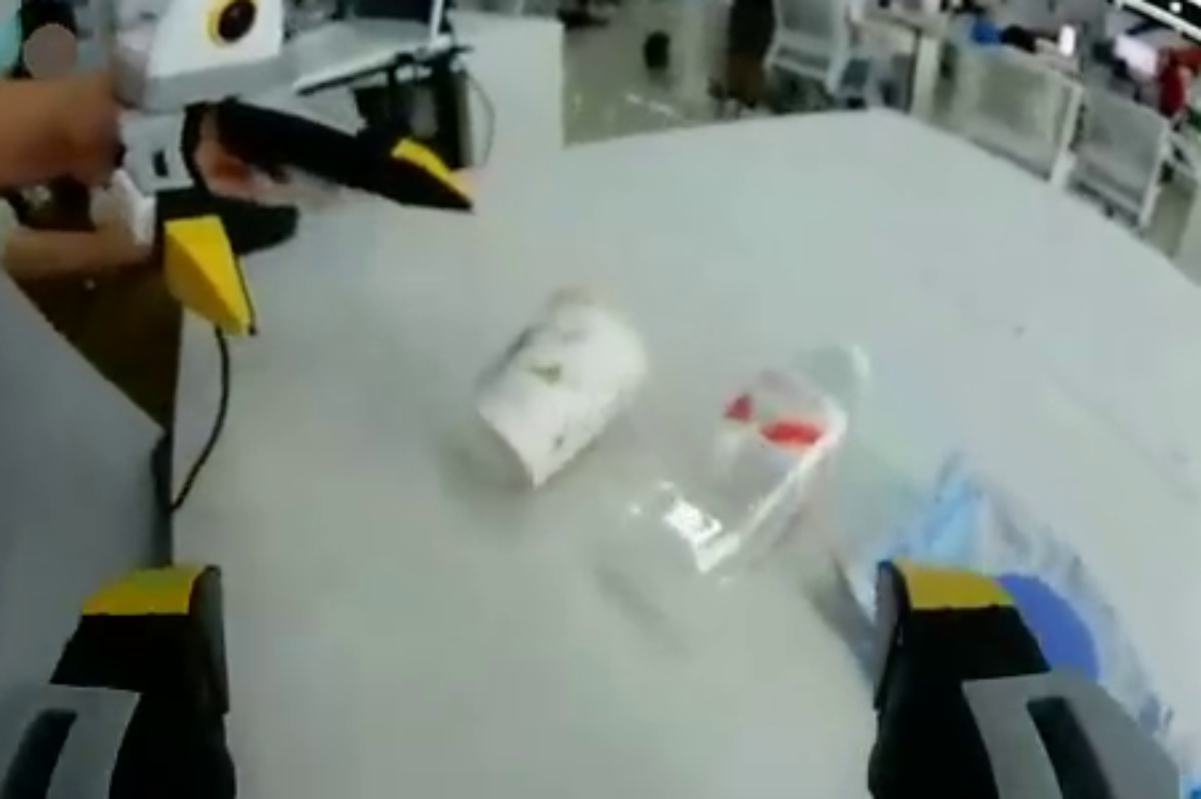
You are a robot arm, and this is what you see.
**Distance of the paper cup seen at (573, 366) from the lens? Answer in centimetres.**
approx. 25.7 cm

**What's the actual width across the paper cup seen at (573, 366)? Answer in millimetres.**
approx. 59 mm

